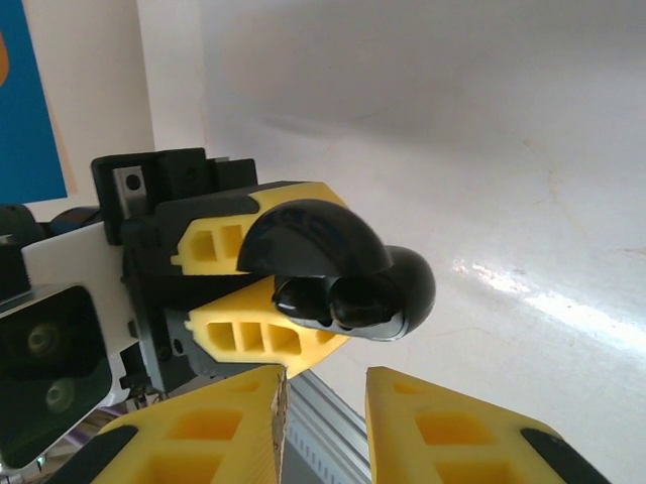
Question: What depth does the camera see pixel column 212, row 79 at?
Answer: about 42.4 cm

Question: Is distance camera to pixel column 606, row 136 smaller than 30 cm?
Answer: yes

Question: What's the distance to pixel column 508, row 172 from the camera position?
Answer: about 19.8 cm

